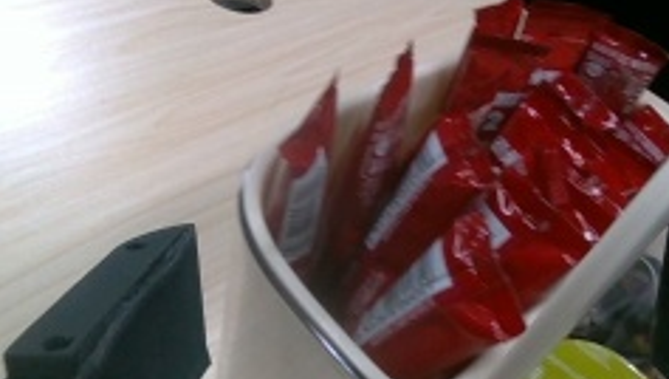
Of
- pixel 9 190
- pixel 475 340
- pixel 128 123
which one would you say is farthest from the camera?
pixel 128 123

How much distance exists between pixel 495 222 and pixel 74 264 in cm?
20.0

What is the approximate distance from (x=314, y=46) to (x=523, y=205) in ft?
1.065

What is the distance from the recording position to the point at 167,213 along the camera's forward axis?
30.1cm

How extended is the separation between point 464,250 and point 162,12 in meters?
0.357

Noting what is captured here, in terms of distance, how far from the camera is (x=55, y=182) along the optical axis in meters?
0.299

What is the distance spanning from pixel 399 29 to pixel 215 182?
9.21 inches

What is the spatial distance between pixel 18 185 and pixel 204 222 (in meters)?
0.086

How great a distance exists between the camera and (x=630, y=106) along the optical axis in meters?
0.205

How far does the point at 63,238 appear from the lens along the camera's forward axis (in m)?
0.277

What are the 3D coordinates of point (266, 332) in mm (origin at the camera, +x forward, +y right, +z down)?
(135, -15, 32)

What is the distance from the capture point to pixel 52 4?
39.8 centimetres

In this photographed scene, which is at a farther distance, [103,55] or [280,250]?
[103,55]

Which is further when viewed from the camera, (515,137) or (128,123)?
(128,123)

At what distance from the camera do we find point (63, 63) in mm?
360

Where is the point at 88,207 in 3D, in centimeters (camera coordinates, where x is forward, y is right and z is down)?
(29.2, -11.4, 0.9)

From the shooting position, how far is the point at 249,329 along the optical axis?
14.4 cm

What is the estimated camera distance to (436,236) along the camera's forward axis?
14.2 centimetres

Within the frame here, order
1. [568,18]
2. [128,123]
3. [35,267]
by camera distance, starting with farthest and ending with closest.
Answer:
[128,123], [35,267], [568,18]

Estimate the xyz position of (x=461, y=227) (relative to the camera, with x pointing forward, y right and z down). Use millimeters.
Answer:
(123, 26, 8)

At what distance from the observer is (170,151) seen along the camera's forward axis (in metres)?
0.331

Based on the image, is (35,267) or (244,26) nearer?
(35,267)

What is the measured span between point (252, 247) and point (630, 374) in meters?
0.103
